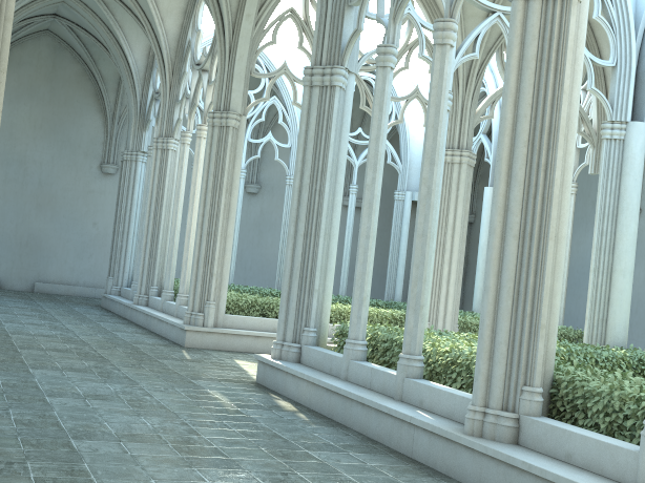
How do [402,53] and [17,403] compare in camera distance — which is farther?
[402,53]

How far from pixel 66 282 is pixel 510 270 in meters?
22.0

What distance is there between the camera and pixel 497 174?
748 centimetres

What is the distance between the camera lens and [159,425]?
8100 mm

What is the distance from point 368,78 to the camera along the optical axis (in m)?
26.5

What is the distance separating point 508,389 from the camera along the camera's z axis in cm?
735

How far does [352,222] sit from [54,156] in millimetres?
9087

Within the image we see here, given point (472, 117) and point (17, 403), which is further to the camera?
point (472, 117)

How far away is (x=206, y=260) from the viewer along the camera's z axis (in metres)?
15.9

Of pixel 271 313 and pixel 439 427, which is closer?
pixel 439 427

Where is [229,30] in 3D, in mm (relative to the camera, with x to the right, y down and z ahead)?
(-1607, -3639, 15965)

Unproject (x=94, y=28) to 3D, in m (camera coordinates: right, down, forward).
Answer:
(-5.89, -5.49, 23.57)

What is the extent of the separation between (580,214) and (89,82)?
48.9 ft

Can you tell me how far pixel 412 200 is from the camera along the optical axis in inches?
1051

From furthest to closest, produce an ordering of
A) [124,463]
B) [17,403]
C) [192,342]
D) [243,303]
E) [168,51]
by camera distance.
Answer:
[168,51] → [243,303] → [192,342] → [17,403] → [124,463]

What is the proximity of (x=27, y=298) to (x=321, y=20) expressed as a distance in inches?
577

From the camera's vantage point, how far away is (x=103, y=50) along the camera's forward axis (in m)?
24.6

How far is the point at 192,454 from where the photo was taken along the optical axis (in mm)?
7100

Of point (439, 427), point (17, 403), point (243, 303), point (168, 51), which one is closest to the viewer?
point (439, 427)

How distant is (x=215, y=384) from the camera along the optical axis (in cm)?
1126

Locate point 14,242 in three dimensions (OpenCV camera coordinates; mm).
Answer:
(-9067, 19, 26805)

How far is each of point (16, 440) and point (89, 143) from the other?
71.6 feet

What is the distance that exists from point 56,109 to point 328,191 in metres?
17.9
